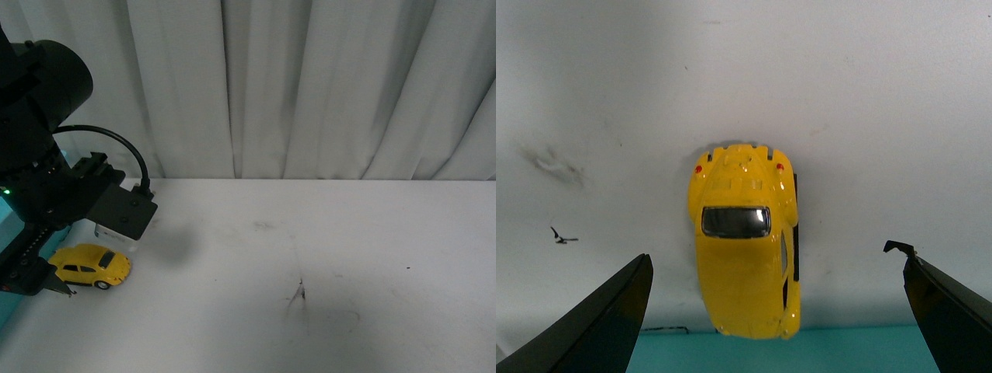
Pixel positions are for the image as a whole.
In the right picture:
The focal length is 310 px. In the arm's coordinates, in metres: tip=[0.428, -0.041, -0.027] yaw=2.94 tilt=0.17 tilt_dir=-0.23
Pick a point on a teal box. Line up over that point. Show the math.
Teal box: pixel (844, 352)
Where the gripper would land: (773, 235)
Error right in the image: about 0.044 m
Error up in the image: about -0.088 m
Image right, in the arm's axes = (cos(yaw), sin(yaw)) = (cos(2.94), sin(2.94)) = (-0.980, 0.200)
Image up, in the arm's axes = (-sin(yaw), cos(yaw)) = (-0.200, -0.980)
Move = error right * image right + error up * image up = 0.044 * (-0.980, 0.200) + (-0.088) * (-0.200, -0.980) = (-0.026, 0.095) m
Target = tip + move = (0.428, -0.041) + (-0.026, 0.095) = (0.402, 0.054) m
Distance to move = sqrt((-0.026)^2 + 0.095^2) = 0.098 m
Lined up to begin with (within 0.02 m)? 0.098 >= 0.02, so no
